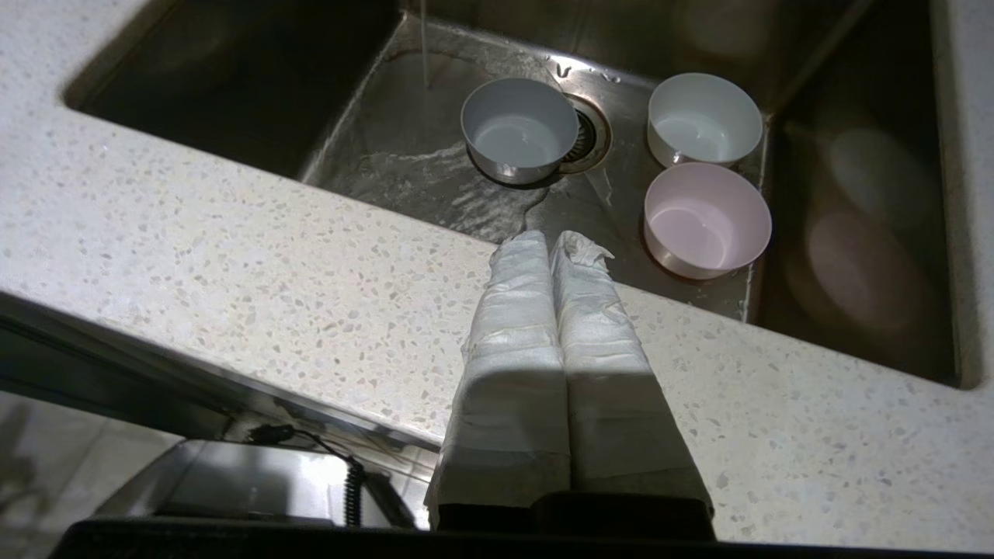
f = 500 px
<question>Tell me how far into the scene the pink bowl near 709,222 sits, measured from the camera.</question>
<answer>20.0 in.</answer>
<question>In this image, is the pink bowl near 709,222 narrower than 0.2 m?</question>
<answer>yep</answer>
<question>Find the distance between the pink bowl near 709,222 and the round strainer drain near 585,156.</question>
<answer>approx 5.9 in</answer>
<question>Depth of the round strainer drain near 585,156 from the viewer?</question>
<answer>21.8 in.</answer>
